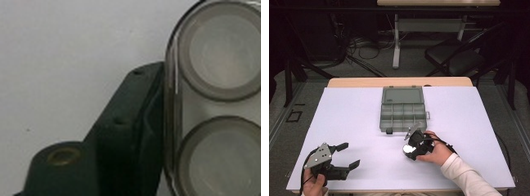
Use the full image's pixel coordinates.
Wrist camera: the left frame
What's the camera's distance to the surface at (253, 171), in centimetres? Close to 8.8cm.
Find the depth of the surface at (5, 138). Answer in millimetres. It's roughly 123mm from the lens.
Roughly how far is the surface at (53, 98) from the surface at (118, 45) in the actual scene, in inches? Roughly 1.0in in a straight line.
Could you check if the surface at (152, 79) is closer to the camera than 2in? no
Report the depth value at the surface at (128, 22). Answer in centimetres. It's about 11.7cm away.
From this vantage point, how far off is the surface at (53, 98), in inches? About 4.7in from the camera.
